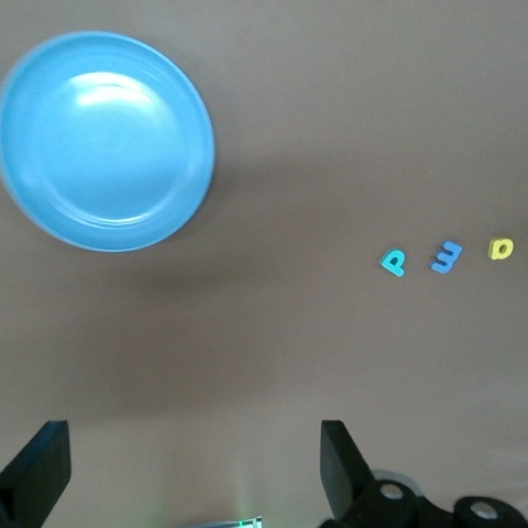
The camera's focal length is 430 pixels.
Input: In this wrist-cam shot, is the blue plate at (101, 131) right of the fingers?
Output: no
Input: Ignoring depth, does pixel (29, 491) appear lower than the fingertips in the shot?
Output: yes
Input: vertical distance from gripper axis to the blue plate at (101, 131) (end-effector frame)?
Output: up 17.1 cm
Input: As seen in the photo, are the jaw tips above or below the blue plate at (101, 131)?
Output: below
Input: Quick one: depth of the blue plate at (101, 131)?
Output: 40.4 cm
